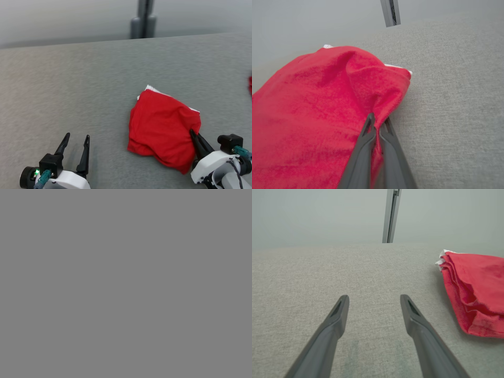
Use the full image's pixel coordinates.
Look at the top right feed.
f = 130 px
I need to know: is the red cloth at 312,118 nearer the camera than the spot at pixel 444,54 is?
yes
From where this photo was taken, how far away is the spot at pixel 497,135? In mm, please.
95 mm from the camera.
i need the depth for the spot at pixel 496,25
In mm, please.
198 mm, roughly.
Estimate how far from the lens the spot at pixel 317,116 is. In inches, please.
About 4.5 in.
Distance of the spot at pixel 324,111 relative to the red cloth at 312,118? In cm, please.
That's roughly 1.1 cm.
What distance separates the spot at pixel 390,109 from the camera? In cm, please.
Depth: 9.5 cm.
